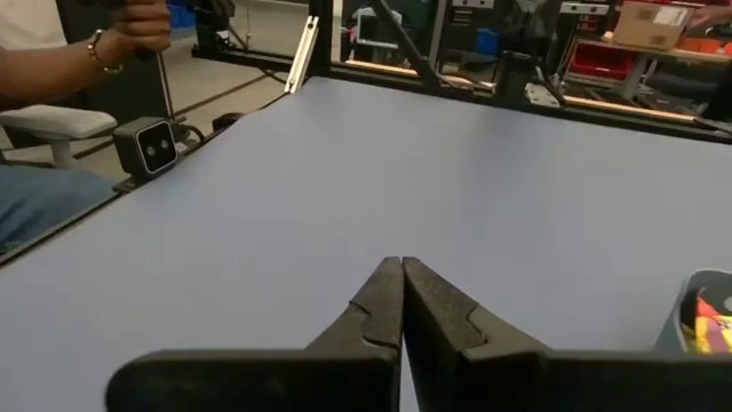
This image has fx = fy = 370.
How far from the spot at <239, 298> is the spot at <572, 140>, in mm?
Around 517 millimeters.
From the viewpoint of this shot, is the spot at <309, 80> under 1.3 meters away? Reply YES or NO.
YES.
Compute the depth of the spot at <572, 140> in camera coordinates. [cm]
Around 54.8 centimeters.
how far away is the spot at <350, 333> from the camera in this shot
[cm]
Around 6.3 centimeters.
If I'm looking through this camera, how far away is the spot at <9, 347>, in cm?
Around 20.6 centimeters.
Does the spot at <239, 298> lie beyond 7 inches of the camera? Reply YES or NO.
YES.
